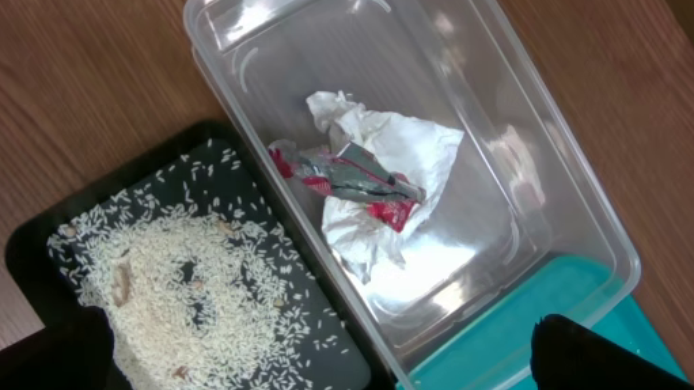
Q1. what depth is the surface at [10, 373] at
Give it in cm. Round it.
A1. ~6 cm

Q2. I'm wondering how far the surface at [10, 373] is from the surface at [276, 122]. Give it in cm. Round it.
A2. ~32 cm

Q3. Say the depth of the surface at [492, 190]. Give it in cm. Round it.
A3. ~41 cm

Q4. Say which is more distant from the camera: the surface at [276, 122] or the surface at [318, 158].
A4. the surface at [276, 122]

Q5. Camera distance of the surface at [257, 147] in cm? Round it.
A5. ~27 cm

Q6. Tell me the distance from the viewpoint to the surface at [375, 170]. Give it in cm. Round it.
A6. ~30 cm

Q7. What's the camera depth reading for the surface at [591, 234] in cm? Round it.
A7. ~33 cm

